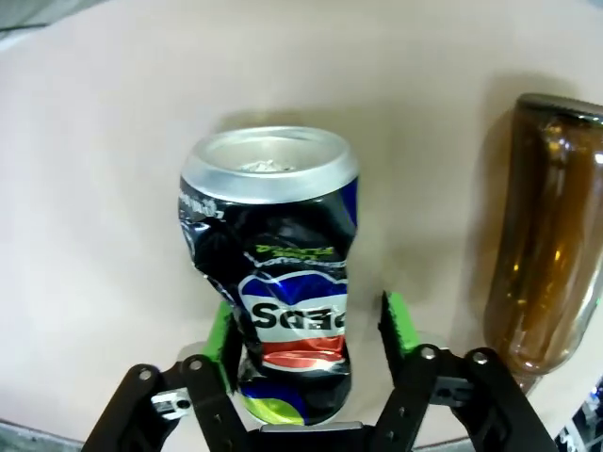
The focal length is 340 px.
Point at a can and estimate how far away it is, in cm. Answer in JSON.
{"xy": [267, 209], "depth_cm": 8.8}
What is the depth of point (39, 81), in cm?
10.0
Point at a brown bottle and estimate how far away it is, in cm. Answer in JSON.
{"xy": [547, 282], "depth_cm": 10.3}
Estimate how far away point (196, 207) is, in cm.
9.1
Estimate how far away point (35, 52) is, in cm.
9.4
